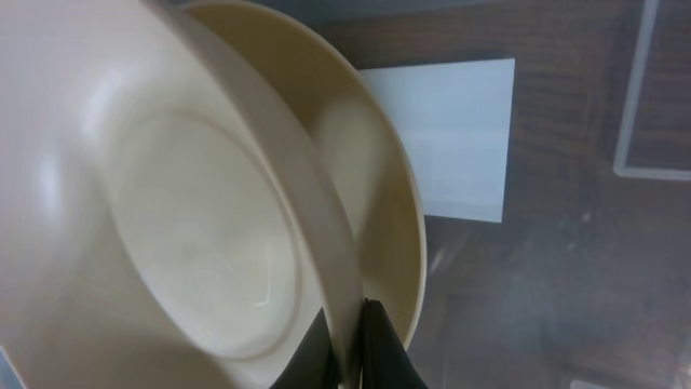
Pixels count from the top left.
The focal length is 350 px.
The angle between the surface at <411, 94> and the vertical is 89 degrees.
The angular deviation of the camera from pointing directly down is 28 degrees.
